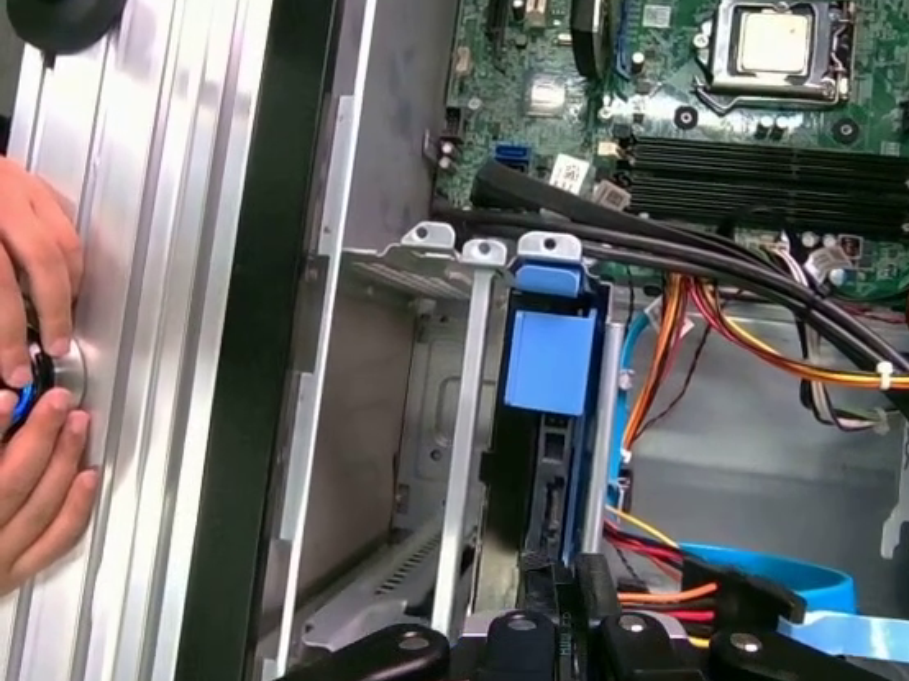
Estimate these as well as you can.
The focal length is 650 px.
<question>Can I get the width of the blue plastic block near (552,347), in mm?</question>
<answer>Around 21 mm across.</answer>
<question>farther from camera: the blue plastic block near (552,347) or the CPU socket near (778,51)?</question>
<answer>I'd go with the CPU socket.</answer>
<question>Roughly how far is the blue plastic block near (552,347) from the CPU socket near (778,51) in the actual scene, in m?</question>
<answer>0.222 m</answer>
